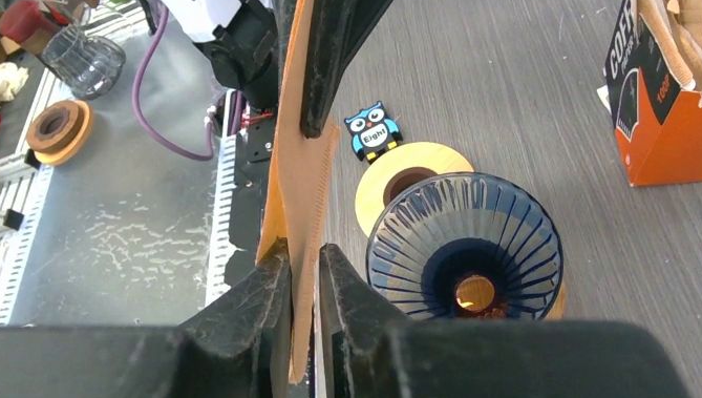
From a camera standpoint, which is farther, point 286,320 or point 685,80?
point 685,80

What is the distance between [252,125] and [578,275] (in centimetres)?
40.9

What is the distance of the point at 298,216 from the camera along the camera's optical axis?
0.441 feet

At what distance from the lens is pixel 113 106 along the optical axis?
735 mm

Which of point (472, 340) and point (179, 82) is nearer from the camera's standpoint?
point (472, 340)

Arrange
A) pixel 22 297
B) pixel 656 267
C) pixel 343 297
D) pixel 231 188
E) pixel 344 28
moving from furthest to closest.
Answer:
1. pixel 22 297
2. pixel 231 188
3. pixel 656 267
4. pixel 344 28
5. pixel 343 297

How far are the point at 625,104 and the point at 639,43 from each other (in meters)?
0.061

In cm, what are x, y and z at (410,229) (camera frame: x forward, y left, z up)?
(26.8, -3.4, -1.8)

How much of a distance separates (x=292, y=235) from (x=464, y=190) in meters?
0.150

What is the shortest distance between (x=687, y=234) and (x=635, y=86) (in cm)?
12.5

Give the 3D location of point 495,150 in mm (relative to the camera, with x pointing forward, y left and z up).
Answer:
(467, -144, 48)

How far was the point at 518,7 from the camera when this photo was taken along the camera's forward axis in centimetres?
53.4

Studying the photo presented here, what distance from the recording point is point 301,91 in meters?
0.135

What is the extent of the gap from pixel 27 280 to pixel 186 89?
366mm

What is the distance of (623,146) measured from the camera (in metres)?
0.408

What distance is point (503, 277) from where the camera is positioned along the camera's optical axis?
278mm

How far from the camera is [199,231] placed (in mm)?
549

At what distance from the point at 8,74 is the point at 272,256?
116.93 inches

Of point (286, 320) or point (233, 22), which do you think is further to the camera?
point (233, 22)

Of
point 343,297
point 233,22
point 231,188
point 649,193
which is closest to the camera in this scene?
point 343,297

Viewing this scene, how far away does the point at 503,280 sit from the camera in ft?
0.913

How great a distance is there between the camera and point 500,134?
0.472 metres

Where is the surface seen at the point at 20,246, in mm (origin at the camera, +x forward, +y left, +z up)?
(658, 512, -73)
